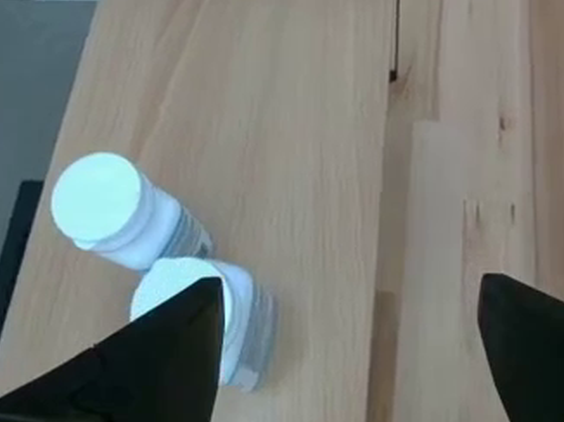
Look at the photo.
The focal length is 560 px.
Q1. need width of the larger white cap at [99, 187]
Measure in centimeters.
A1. It's about 3.8cm across.

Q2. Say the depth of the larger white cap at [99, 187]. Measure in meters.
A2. Close to 0.222m.

